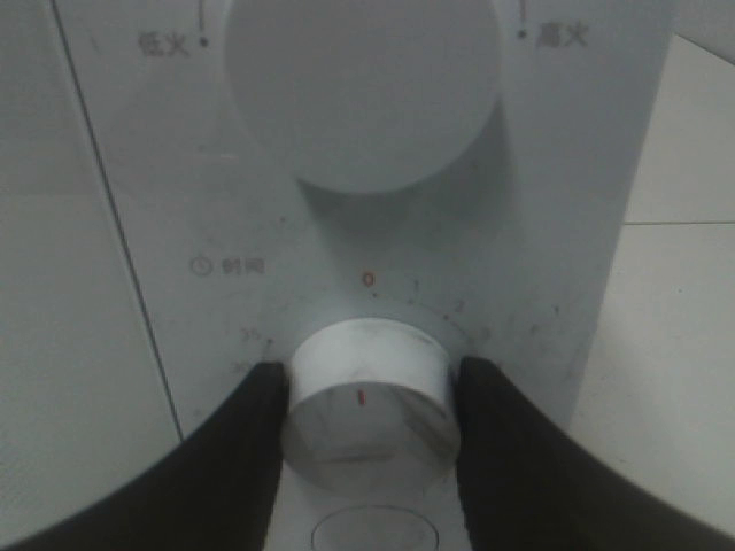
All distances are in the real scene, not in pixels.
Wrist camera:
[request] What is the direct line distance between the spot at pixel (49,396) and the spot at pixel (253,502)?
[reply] 7.1 centimeters
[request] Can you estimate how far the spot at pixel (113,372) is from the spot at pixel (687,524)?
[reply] 11.3 centimeters
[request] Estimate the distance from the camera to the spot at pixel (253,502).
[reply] 9.0 centimeters
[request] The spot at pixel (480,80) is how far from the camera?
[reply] 7.5 centimeters
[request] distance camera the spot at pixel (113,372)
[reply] 12.9 centimeters
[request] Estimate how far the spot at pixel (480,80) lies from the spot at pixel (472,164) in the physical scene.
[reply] 2.5 centimeters
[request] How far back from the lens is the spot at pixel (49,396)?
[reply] 13.4 centimeters
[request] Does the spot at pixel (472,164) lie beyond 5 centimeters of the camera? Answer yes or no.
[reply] yes
